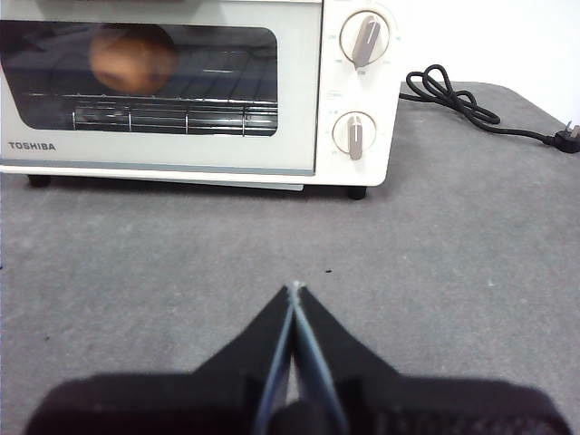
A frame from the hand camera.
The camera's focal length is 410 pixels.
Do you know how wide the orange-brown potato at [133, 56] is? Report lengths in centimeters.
7.1 cm.

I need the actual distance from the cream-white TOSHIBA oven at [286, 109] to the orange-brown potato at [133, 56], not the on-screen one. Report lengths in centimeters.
12.7 cm.

